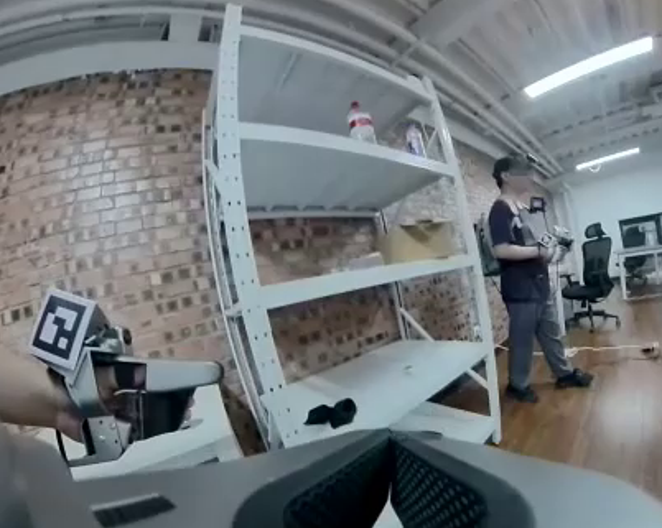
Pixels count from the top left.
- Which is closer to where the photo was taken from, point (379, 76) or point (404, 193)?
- point (379, 76)
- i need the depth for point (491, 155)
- 2.78 m
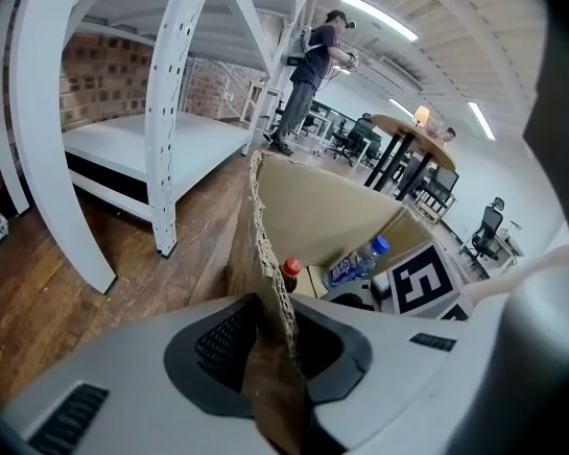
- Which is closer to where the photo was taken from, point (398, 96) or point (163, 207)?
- point (163, 207)
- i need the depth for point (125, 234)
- 0.30 m
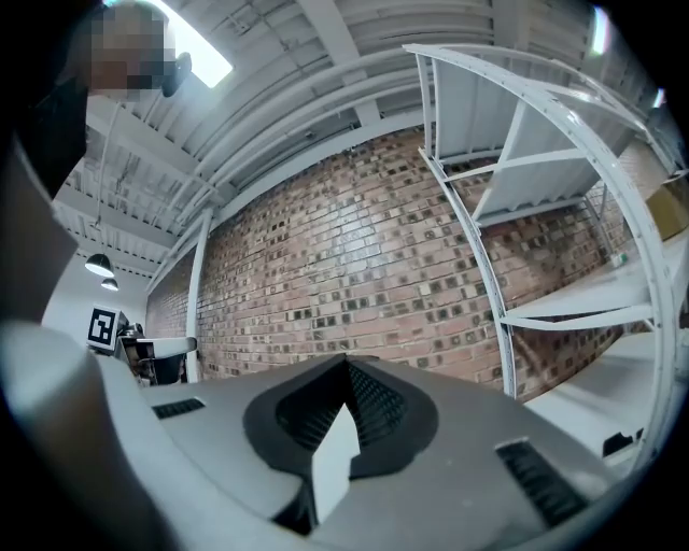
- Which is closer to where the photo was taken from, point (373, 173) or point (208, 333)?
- point (373, 173)
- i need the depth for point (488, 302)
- 0.55 m
